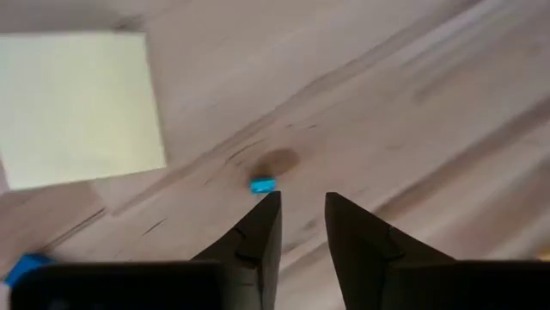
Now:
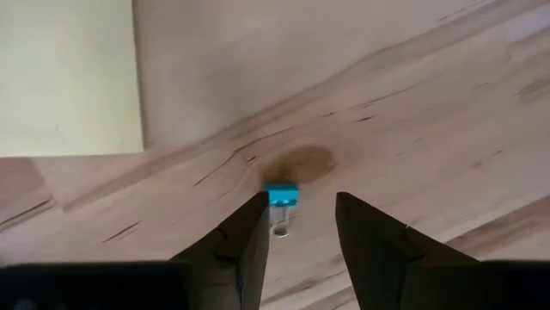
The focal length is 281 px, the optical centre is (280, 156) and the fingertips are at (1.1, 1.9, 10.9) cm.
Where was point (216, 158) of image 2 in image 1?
[214, 165]
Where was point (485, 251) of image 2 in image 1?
[402, 213]
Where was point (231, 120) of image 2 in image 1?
[222, 138]
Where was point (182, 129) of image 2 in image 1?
[190, 148]
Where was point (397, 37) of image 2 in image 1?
[326, 70]
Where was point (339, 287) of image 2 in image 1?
[312, 246]
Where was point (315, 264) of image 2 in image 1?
[295, 230]
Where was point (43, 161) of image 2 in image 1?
[96, 182]
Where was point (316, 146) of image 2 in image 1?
[283, 149]
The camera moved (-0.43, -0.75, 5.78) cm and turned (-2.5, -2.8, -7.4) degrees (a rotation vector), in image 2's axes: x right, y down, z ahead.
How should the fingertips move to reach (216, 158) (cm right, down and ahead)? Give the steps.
Match in image 1: (214, 165)
Lens distortion: small, but the point shifts too little to triangulate reliably
Depth by eye ≈ 12.1 cm
Right of the camera = (x - centre x) · depth / focal length = (216 - 280) · 12.1 / 281 = -2.8 cm
Down from the camera = (y - centre y) · depth / focal length = (158 - 156) · 12.1 / 281 = 0.1 cm
Offset = (right, down, depth) - fingertips = (-2.8, 0.1, 12.1) - (1.1, 1.9, 10.9) = (-3.9, -1.8, 1.2) cm
Between the fingers? no
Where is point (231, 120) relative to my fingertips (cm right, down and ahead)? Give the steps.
Match in image 1: (222, 138)
Lens distortion: small
Without the rotation = (222, 138) rotated by (2.5, 2.8, 7.4) degrees = (240, 119)
Shift in x = 240 - 231 = 9 px, too small to triangulate
Depth by eye ≈ 11.9 cm
Right of the camera = (x - centre x) · depth / focal length = (231 - 280) · 11.9 / 281 = -2.1 cm
Down from the camera = (y - centre y) · depth / focal length = (120 - 156) · 11.9 / 281 = -1.5 cm
Offset = (right, down, depth) - fingertips = (-2.1, -1.5, 11.9) - (1.1, 1.9, 10.9) = (-3.2, -3.4, 1.0) cm
Between the fingers? no
